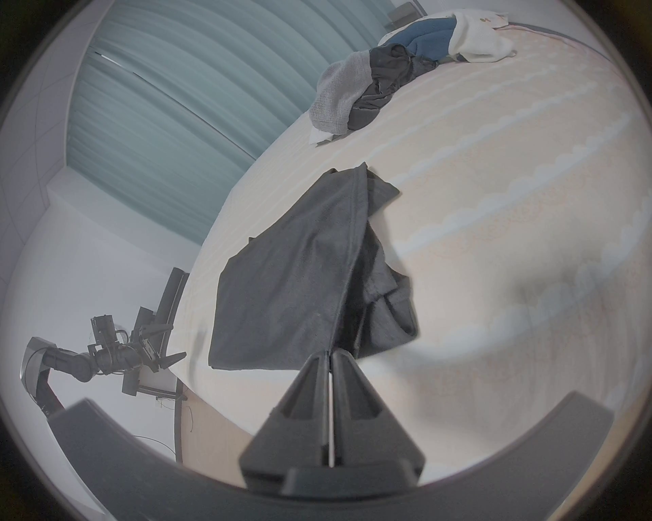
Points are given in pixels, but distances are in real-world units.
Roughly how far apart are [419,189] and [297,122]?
41.93 inches

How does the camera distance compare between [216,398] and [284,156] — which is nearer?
[216,398]

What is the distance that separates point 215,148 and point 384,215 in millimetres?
1796

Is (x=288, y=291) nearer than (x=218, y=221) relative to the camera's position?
Yes

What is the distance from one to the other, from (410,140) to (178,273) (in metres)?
2.68

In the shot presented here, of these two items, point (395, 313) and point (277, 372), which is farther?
point (277, 372)

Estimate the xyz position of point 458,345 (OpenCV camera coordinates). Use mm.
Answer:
(73, 46, 76)

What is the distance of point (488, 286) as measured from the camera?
3.05 inches

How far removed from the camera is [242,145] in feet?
4.16

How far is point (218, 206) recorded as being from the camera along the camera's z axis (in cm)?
174.9

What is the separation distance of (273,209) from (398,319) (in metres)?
0.33

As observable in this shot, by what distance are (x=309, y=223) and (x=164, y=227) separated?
277.4 cm

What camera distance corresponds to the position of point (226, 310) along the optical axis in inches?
9.86

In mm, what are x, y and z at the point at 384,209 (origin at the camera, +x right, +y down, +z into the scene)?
(54, -48, 156)

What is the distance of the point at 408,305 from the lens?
0.10 m

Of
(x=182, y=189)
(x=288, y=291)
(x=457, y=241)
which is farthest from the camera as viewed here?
(x=182, y=189)

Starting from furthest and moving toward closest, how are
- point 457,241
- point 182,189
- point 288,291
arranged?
point 182,189, point 288,291, point 457,241

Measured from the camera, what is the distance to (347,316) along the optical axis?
113 millimetres

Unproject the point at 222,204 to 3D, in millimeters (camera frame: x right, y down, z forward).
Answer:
(-1156, -631, 1747)

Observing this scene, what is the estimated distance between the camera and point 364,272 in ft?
0.39

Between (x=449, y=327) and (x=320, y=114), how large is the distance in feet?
1.19

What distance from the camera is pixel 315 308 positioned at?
0.14 meters

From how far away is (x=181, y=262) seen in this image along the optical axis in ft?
6.45
